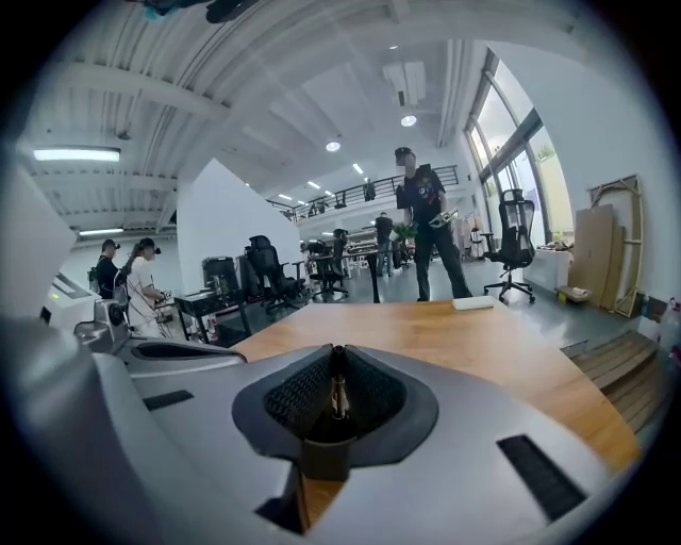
Input: What distance is the spot at (252, 340) from the camera at? Give it in centimetres. A rough figure will do. Write numbers in words.
Output: Fifty-eight centimetres.
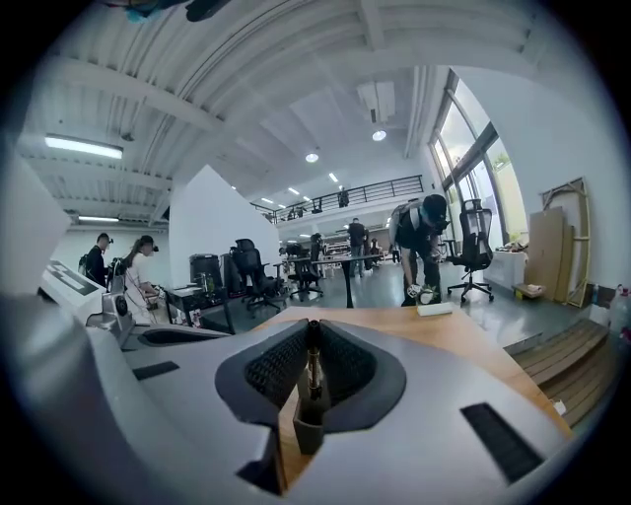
Input: What distance is the spot at (425, 336) from the camera at? Give it in centimetres. A rough figure will do. Write numbers in words.
Output: Forty-three centimetres.
